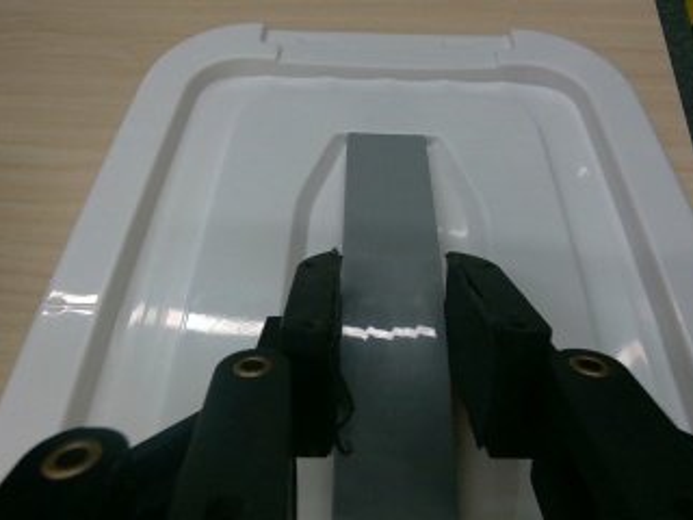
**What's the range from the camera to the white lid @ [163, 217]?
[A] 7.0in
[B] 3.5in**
A

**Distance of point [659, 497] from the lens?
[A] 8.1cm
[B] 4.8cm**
B

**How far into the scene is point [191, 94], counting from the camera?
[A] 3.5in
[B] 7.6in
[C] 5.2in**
B

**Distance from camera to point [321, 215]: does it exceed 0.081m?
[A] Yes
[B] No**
A

